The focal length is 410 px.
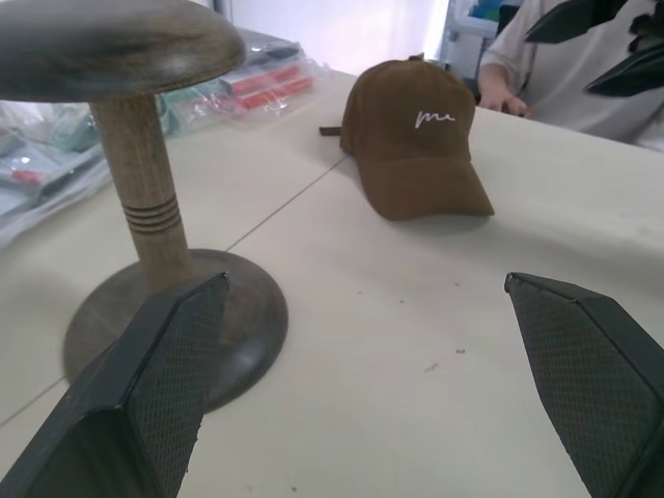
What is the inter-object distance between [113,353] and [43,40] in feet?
0.450

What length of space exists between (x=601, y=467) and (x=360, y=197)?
1.307 ft

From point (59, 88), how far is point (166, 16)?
0.055m

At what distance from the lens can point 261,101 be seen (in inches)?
24.09

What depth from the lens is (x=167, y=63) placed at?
0.522ft

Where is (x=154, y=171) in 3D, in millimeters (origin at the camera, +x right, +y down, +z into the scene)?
(-99, -44, 224)

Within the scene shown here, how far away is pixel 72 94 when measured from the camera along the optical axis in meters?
0.149

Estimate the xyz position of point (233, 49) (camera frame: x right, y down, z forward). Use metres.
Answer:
(-0.045, -0.091, 0.182)

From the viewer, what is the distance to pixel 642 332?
6.8 cm

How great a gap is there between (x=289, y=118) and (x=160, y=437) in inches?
22.53

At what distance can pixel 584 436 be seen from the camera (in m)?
0.072

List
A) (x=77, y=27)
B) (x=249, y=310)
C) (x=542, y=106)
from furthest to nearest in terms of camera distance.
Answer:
(x=542, y=106) → (x=249, y=310) → (x=77, y=27)

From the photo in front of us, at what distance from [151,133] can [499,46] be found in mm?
958

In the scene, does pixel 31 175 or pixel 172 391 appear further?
pixel 31 175

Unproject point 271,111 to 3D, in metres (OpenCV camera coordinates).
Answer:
(-0.093, -0.209, 0.605)

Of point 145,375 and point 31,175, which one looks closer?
point 145,375

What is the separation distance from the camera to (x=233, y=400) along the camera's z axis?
259 millimetres

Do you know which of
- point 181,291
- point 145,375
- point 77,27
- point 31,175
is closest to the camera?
point 145,375

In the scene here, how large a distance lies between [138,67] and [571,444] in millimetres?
178

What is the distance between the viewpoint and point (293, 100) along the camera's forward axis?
64.8 centimetres

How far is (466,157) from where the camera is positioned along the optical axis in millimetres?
473

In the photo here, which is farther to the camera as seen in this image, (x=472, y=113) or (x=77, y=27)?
(x=472, y=113)

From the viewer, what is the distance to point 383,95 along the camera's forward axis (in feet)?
1.505
